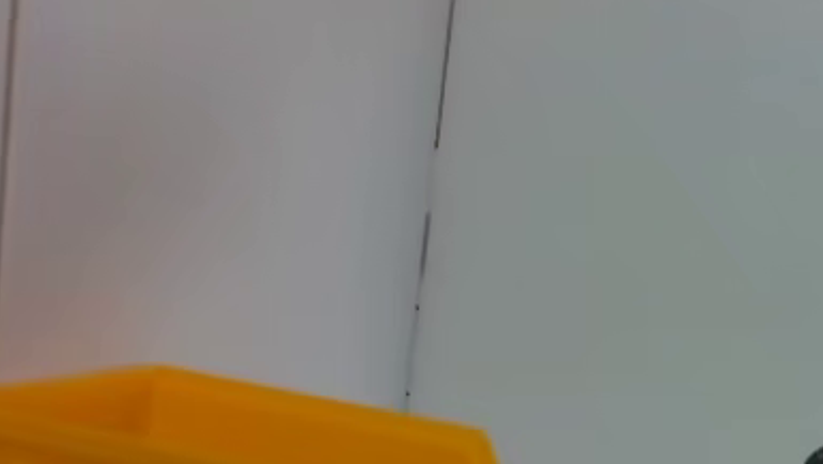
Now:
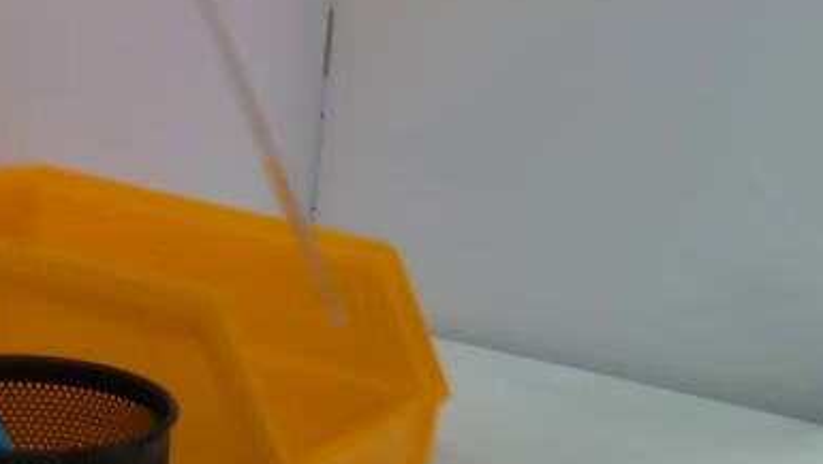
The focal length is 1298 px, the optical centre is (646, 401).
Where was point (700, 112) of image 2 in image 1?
[774, 295]
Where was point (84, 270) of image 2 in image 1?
[201, 461]
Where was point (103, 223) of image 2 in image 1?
[216, 416]
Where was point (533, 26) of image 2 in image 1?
[614, 221]
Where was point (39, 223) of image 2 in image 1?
[157, 417]
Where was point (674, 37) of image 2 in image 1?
[748, 227]
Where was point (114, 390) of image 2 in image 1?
out of view
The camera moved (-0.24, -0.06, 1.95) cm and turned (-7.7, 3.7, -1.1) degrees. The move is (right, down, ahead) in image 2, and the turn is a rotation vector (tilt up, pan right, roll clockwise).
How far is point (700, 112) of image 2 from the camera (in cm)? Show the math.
In image 1: (774, 295)
Lens distortion: small
Without the rotation = (774, 295) rotated by (7.7, -3.7, 1.1) degrees = (695, 119)
Disparity in y = 119 - 112 = 7 px, too small to triangulate
Depth by eye ≈ 85.1 cm
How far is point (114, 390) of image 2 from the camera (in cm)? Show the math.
In image 1: out of view, so can't triangulate
Depth by eye ≈ 40.5 cm
